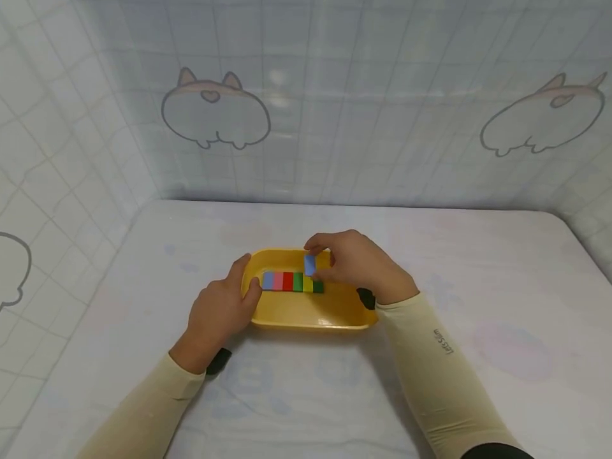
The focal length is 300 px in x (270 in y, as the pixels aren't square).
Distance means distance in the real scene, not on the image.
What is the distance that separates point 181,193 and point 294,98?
0.402m

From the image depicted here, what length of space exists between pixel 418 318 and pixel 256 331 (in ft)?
0.877

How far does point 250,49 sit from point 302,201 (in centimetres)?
37.1

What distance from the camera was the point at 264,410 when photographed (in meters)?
0.433

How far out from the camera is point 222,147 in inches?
23.83

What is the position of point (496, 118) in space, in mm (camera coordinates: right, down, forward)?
(345, -223, 567)

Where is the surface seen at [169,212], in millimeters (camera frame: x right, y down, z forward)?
(-340, -47, 715)

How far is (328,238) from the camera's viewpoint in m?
0.488

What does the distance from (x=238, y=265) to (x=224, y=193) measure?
0.281 m

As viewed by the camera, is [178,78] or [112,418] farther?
[178,78]

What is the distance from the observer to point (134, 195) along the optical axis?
0.671 m

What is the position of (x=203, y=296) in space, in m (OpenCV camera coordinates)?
(-0.167, 0.120, 0.467)

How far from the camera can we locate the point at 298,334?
1.695ft

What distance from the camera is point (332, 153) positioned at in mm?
616

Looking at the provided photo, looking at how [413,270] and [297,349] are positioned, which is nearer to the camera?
[297,349]

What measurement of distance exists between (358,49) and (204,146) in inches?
13.59

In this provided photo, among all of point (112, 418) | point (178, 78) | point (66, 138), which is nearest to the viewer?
point (112, 418)

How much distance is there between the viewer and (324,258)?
546mm

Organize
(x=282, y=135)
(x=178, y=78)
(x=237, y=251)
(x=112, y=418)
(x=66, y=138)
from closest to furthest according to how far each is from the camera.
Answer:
(x=112, y=418) < (x=66, y=138) < (x=178, y=78) < (x=282, y=135) < (x=237, y=251)

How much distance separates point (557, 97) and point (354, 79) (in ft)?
1.157

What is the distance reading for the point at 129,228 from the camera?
65.4 cm

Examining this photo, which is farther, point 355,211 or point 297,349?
point 355,211

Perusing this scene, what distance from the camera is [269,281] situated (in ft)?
1.876
